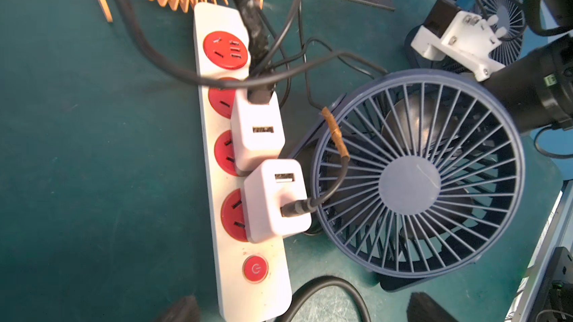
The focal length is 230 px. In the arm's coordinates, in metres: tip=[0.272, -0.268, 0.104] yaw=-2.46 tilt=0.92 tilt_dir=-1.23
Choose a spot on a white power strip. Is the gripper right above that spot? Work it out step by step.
White power strip: pixel (254, 289)
Going straight down, the gripper lands at: (266, 276)
Gap right in the image ≈ -0.007 m
Gap up in the image ≈ -0.007 m
Image right, in the arm's axes = (cos(yaw), sin(yaw)) = (cos(-2.46), sin(-2.46)) = (-0.777, -0.630)
Image up, in the arm's axes = (-sin(yaw), cos(yaw)) = (0.630, -0.777)
Move = gap right × image right + gap up × image up = -0.007 × (-0.777, -0.630) + (-0.007) × (0.630, -0.777) = (0.001, 0.010) m
New position = tip + move = (0.272, -0.268) + (0.001, 0.010) = (0.273, -0.258) m
Distance to move = √(0.001² + 0.010²) = 0.010 m
Lined up (within 0.02 m)? 0.010 < 0.02, so yes
